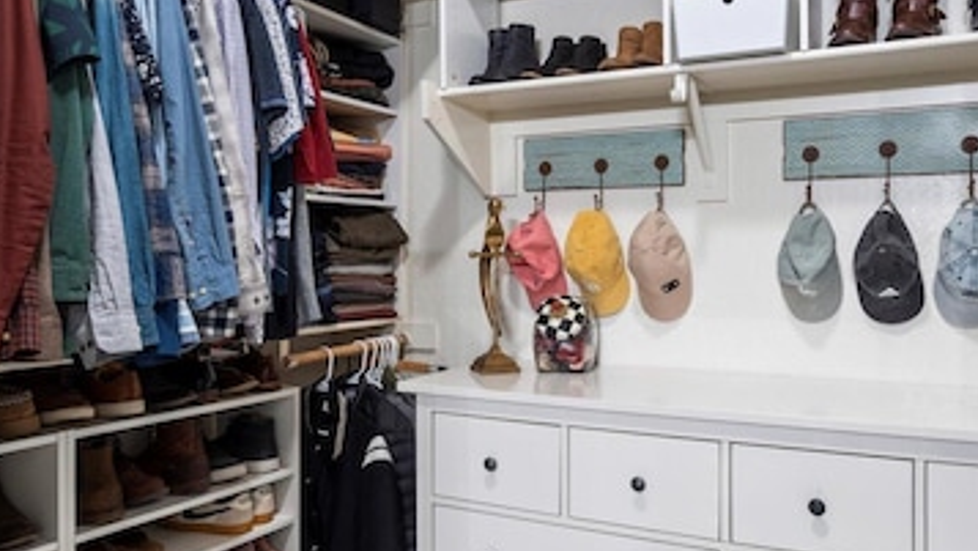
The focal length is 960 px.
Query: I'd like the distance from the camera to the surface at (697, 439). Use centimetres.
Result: 188.5
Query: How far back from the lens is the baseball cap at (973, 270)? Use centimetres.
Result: 206.2
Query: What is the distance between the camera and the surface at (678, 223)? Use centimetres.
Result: 239.7
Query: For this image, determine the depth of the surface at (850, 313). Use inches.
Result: 87.3
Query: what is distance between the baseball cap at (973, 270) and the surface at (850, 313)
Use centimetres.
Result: 28.4
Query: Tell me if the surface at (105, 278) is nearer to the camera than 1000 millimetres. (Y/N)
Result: N
